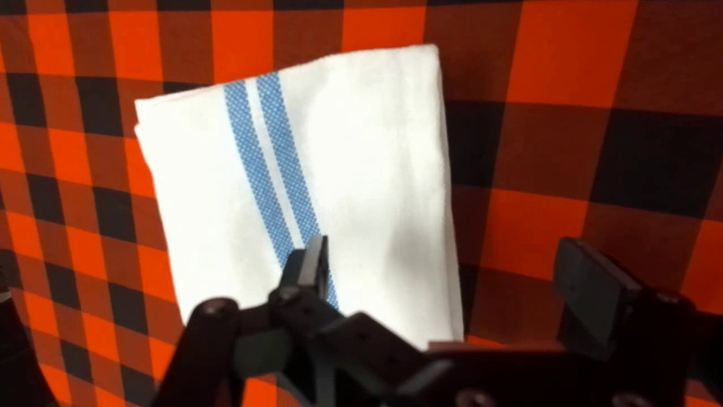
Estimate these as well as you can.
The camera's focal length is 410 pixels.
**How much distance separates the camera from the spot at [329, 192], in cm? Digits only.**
19.8

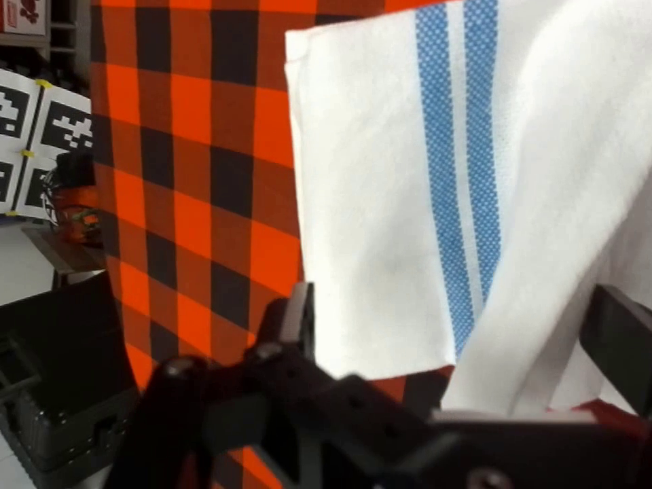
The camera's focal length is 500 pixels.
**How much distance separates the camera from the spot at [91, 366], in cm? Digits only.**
122.1

